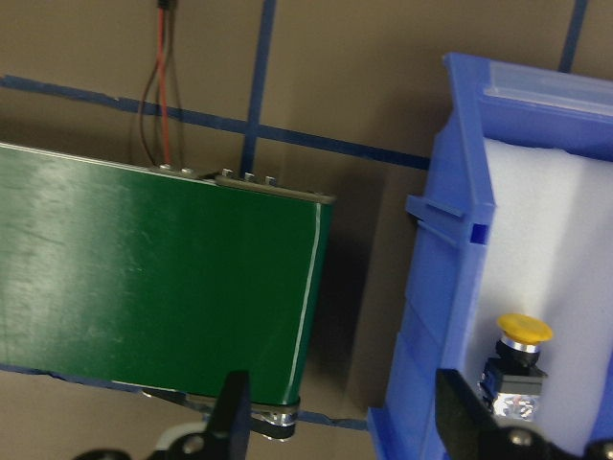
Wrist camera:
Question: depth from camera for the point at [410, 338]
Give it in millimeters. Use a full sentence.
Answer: The point at [410, 338] lies at roughly 338 millimeters from the camera.

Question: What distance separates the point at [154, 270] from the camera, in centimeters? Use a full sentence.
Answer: The z-distance from the camera to the point at [154, 270] is 29.6 centimeters.

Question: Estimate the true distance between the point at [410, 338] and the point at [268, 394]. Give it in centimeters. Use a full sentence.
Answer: The actual distance between the point at [410, 338] and the point at [268, 394] is close to 11.4 centimeters.

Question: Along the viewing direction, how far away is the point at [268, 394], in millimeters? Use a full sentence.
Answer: Along the camera's viewing axis, the point at [268, 394] is 309 millimeters out.

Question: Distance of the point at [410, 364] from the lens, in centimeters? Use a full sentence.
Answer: Relative to the camera, the point at [410, 364] sits at a depth of 32.9 centimeters.

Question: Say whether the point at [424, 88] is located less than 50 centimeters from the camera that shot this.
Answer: yes

